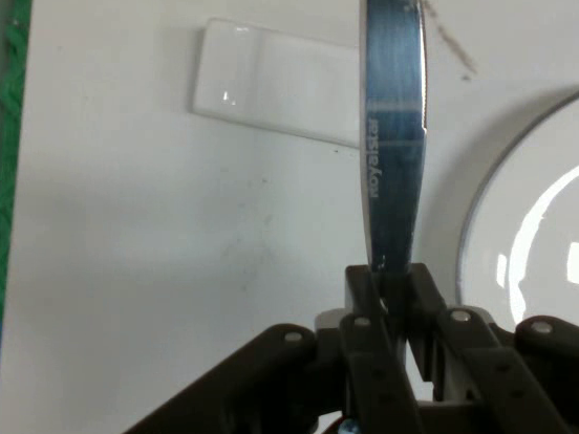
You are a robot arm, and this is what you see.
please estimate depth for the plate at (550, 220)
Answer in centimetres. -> 29.7 centimetres or so.
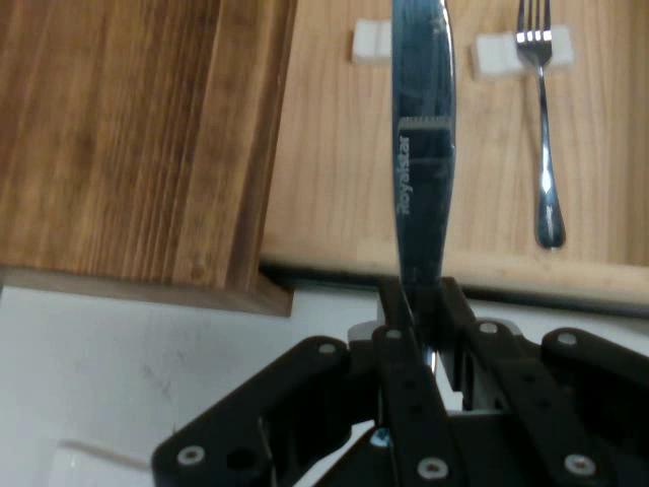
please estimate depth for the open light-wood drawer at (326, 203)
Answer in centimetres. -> 49.1 centimetres or so.
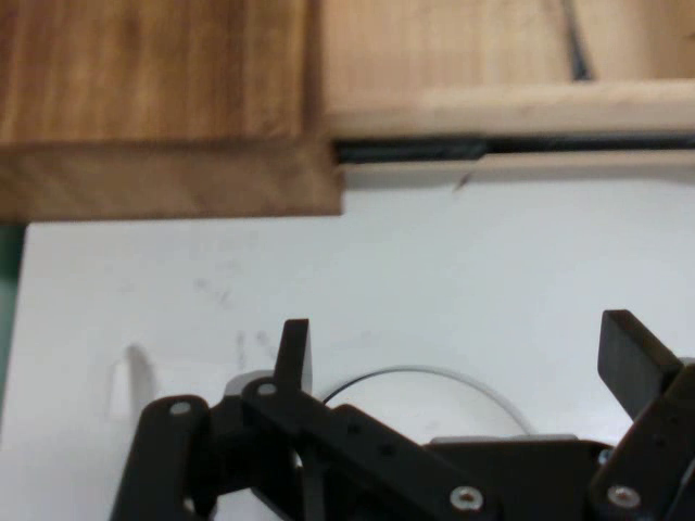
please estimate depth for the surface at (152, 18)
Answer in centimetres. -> 42.6 centimetres or so.
